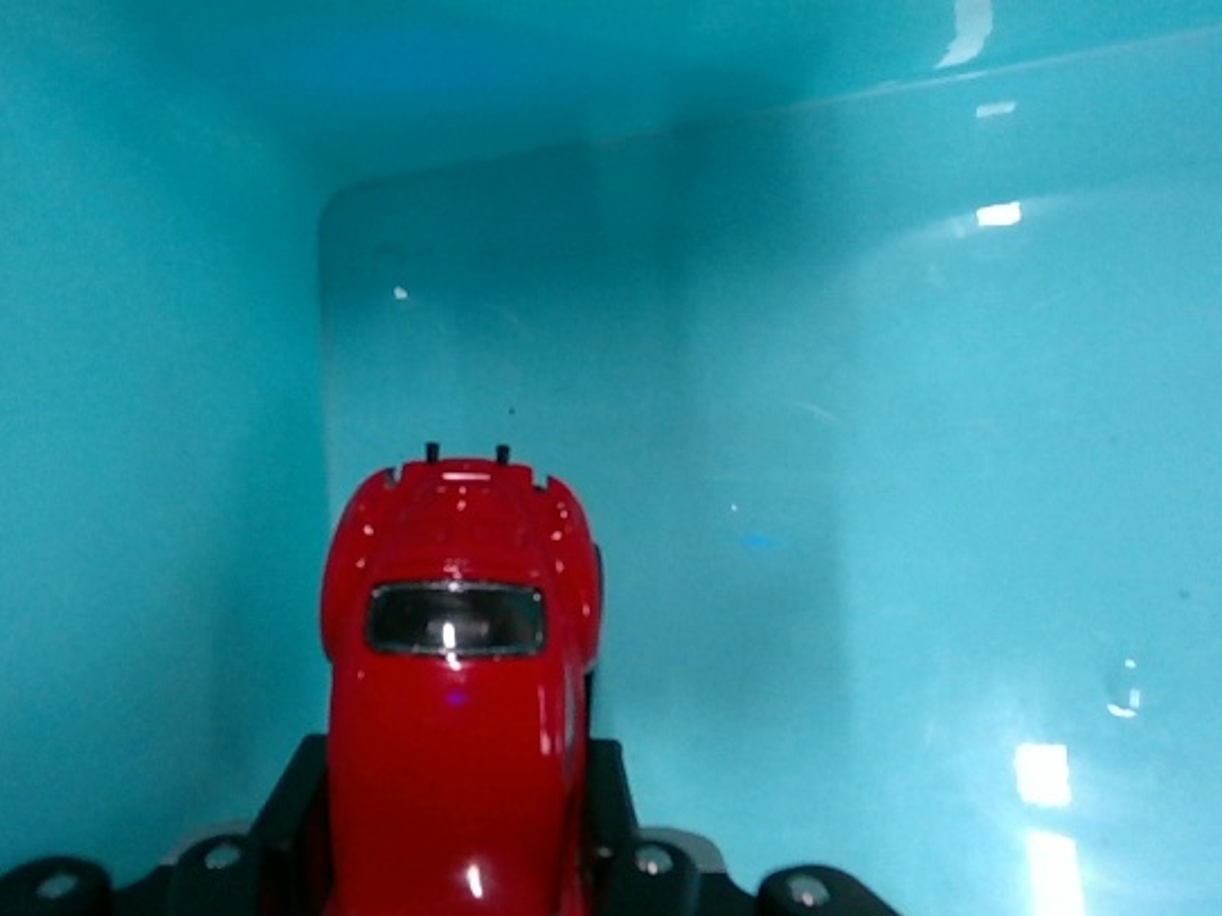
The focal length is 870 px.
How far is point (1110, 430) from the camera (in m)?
0.154
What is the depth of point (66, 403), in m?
0.130
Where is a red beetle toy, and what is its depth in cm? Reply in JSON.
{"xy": [464, 575], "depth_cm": 13.9}
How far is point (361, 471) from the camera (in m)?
0.195
